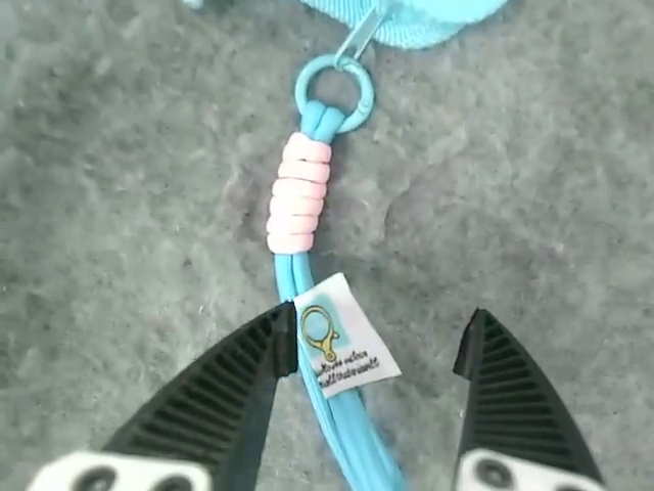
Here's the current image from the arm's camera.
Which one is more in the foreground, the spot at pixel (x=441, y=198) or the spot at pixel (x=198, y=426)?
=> the spot at pixel (x=198, y=426)
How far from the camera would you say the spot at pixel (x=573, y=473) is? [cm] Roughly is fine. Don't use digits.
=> eight centimetres
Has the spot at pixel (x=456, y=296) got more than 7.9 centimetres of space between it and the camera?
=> yep
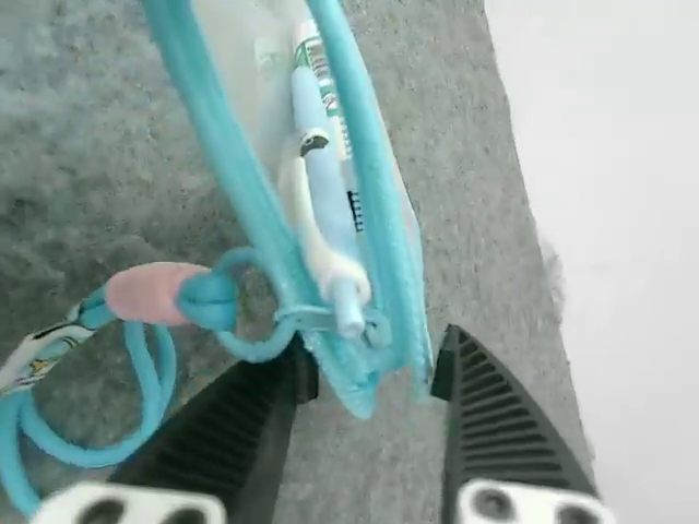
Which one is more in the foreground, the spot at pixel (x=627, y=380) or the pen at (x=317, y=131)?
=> the pen at (x=317, y=131)
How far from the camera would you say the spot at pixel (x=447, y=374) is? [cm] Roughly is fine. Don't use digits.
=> twelve centimetres
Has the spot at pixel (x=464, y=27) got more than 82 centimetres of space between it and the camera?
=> nope
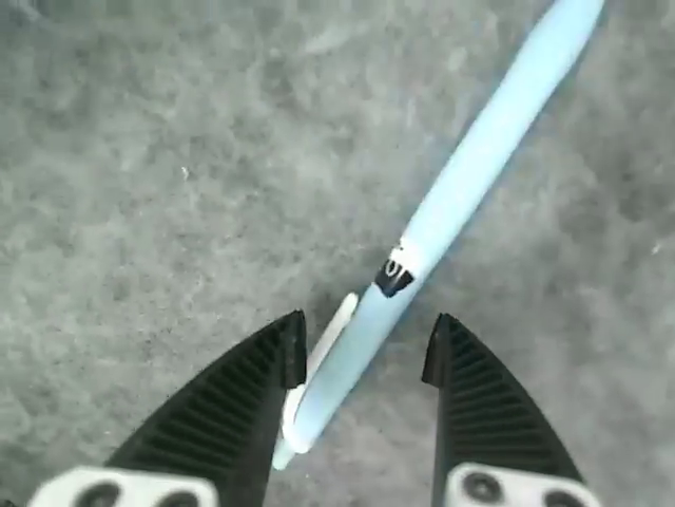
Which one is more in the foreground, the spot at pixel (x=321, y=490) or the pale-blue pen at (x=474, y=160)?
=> the pale-blue pen at (x=474, y=160)
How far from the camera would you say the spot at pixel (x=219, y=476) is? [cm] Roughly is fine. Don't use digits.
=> eight centimetres
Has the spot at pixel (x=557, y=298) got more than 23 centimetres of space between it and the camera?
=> nope
